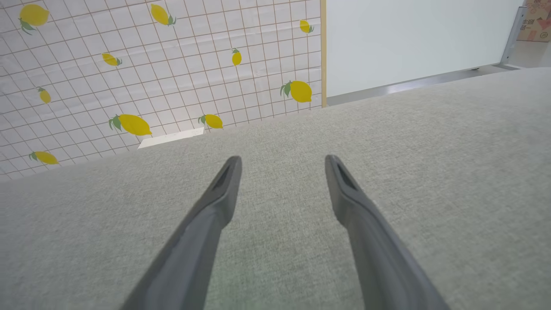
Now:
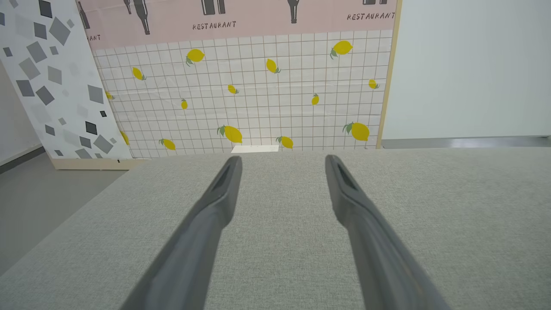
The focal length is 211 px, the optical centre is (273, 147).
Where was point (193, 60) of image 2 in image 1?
[33, 23]
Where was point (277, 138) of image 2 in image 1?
[199, 119]
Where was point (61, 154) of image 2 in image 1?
out of view
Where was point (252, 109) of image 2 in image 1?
[152, 84]
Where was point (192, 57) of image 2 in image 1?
[30, 19]
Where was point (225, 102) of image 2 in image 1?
[106, 80]
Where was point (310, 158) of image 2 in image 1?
[213, 145]
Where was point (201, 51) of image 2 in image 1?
[41, 7]
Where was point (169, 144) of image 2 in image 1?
[47, 157]
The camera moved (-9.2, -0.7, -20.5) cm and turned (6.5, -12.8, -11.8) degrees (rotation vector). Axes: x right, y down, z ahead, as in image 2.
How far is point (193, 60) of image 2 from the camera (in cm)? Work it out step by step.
Same point in image 1: (33, 23)
Lens distortion: too large to triangulate
Depth ~ 86.8 cm
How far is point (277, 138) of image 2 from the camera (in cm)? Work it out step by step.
Same point in image 1: (199, 119)
Lens distortion: small
With the camera's turn undone = (199, 119) rotated by (-6.5, 12.8, 11.8) degrees = (253, 135)
Shift in x = 253 - 277 = -24 px
Pixels from centre = 253 - 273 = -20 px
Depth = (focal length * move right - pixels from centre * move ahead) / shift = (211 * (-9.2) - (-20) * (-20.5)) / (-24) = (-1941.2 - 410) / (-24) = -2351.2 / (-24) = 98.0 cm
